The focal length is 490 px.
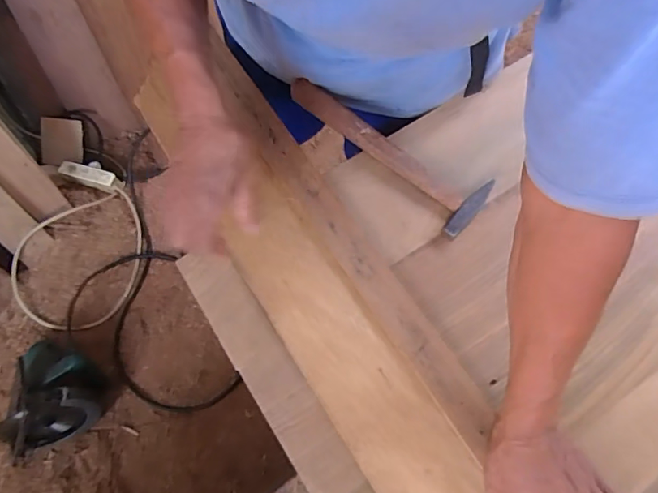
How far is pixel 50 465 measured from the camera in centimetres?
109.3

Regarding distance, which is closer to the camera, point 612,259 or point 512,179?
point 612,259

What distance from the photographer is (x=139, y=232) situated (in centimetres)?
129.2

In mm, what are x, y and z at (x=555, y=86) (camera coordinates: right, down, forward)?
(127, -90, 278)

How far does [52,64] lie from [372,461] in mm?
1279

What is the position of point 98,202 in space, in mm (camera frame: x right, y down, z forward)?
(-608, -117, 1286)

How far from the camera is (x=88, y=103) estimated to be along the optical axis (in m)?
1.33

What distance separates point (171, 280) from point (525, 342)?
0.99 meters

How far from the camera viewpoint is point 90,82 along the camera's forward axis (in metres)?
1.31

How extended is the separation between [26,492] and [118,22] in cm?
104.8

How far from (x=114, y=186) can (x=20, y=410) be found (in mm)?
604

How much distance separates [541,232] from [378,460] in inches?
11.11

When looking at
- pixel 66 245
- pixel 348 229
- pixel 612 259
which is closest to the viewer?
pixel 612 259

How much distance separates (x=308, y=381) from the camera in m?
0.52

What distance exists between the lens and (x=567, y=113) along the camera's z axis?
11.05 inches

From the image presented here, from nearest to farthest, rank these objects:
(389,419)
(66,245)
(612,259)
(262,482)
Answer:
(612,259), (389,419), (262,482), (66,245)

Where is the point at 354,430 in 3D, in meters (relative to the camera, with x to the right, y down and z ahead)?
(0.026, 0.189, 0.509)

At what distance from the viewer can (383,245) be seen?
0.58 meters

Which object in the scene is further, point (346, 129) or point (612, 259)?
point (346, 129)

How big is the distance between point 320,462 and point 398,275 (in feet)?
0.71

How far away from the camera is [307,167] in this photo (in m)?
0.60

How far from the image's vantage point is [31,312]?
1174 mm

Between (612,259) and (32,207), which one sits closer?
(612,259)
